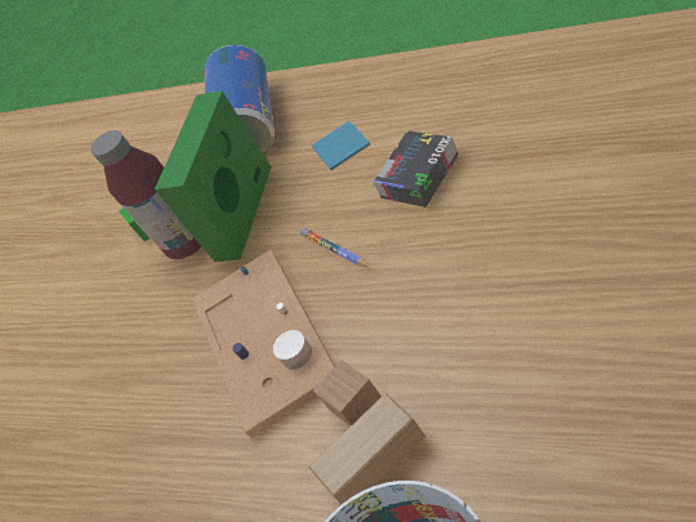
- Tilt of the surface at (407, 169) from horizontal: 0 deg
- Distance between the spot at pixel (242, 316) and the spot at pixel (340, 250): 9.9 cm
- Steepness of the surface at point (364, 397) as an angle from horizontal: 89 deg
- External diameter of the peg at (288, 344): 2.6 cm
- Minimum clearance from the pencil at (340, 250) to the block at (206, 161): 5.8 cm
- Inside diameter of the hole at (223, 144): 2.4 cm
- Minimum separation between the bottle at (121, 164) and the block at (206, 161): 1.7 cm
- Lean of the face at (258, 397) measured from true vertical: 90 deg
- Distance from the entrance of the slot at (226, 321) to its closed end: 0.3 cm
